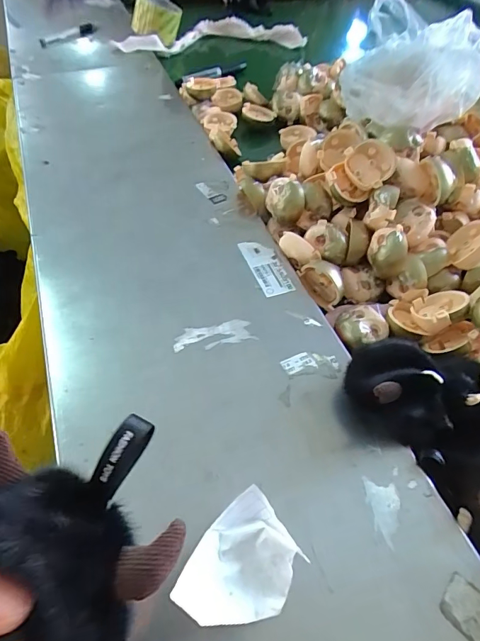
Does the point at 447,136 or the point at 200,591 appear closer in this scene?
the point at 200,591

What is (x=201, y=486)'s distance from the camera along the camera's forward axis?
0.935 feet

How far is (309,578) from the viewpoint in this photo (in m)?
0.254

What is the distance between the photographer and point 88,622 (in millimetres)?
130

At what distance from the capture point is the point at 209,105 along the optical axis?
0.635 m

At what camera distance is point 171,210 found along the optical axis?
18.43 inches

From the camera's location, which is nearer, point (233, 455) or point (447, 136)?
point (233, 455)

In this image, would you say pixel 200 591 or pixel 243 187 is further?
pixel 243 187

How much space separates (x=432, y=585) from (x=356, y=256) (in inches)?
11.30

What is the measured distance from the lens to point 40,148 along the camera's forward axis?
53.1 cm

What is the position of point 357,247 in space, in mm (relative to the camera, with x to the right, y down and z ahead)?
(119, -74, 422)

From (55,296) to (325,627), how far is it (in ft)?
1.095

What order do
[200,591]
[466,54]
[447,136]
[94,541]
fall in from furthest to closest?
[447,136]
[466,54]
[200,591]
[94,541]

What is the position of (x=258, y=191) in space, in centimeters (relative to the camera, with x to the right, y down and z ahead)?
(2.0, -14.6, 47.2)

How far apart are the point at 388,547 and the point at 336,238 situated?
0.894 feet

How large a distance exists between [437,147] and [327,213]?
15.1 cm

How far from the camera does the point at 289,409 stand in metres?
0.322

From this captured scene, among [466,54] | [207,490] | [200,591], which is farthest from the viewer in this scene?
[466,54]

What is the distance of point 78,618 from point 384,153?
44.2 cm

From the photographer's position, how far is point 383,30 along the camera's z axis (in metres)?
0.580

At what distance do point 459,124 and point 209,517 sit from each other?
1.591ft

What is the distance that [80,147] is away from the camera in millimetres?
548

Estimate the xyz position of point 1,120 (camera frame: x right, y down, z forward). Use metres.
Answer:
(-0.482, -0.405, 0.844)
